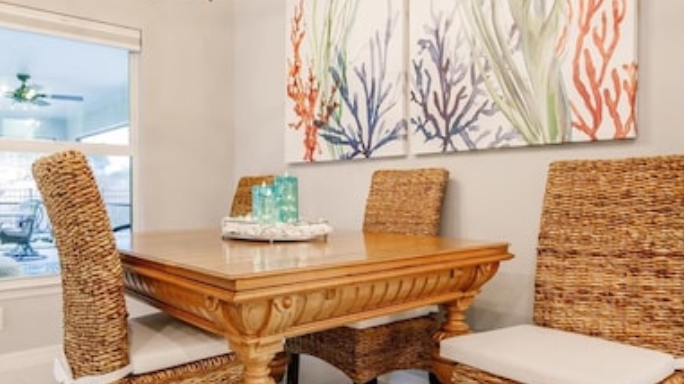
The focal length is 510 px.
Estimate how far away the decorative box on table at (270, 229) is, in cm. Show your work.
Endpoints: (221, 226), (329, 234)
True span ~ 37.4 cm
Apparent span = sqrt((329 - 221)**2 + (234 - 226)**2) = 108 px
Depth = focal length * true span / apparent span = 510 * 37.4 / 108 = 176.6 cm
